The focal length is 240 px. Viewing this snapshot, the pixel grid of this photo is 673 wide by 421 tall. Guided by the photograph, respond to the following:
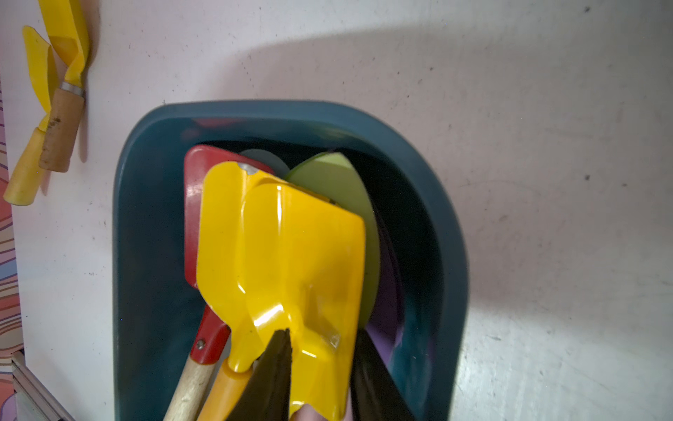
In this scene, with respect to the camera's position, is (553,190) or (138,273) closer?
(553,190)

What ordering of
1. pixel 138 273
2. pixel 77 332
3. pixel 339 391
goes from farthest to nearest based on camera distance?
pixel 77 332 → pixel 138 273 → pixel 339 391

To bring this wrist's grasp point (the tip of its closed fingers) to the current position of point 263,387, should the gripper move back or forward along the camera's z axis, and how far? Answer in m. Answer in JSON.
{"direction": "back", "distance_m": 0.030}

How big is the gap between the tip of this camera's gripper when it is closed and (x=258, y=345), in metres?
0.049

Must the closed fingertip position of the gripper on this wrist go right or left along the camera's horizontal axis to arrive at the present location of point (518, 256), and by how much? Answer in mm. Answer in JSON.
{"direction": "right", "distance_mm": 88}

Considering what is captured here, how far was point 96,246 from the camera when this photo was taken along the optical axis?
0.276 metres

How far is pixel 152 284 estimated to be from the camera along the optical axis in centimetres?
15.2

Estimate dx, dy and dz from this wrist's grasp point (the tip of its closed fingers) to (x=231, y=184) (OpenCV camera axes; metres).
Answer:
(-0.045, -0.062, 0.017)

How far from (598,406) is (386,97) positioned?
0.160 metres

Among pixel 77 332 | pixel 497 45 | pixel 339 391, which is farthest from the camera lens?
pixel 77 332

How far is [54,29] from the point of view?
24.4 cm

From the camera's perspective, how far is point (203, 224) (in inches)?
4.83

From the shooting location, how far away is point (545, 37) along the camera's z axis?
0.097 m

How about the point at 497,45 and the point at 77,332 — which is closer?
the point at 497,45

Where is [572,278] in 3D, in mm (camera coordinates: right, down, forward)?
(105, 27, 100)

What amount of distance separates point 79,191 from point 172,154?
25.9 cm

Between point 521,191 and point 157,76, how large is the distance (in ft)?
0.891

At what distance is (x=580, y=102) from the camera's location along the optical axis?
0.094 meters

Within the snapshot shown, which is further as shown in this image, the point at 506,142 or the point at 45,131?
the point at 45,131

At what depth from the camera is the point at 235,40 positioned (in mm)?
164

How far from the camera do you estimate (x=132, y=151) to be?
0.120 metres

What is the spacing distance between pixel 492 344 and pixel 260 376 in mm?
111

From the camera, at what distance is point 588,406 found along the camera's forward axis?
101mm

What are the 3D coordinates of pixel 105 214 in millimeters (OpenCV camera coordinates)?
(-245, 4, 262)

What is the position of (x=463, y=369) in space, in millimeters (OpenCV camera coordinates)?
(71, 77, 121)

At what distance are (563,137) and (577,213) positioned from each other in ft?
0.098

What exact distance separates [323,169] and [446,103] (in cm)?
6.8
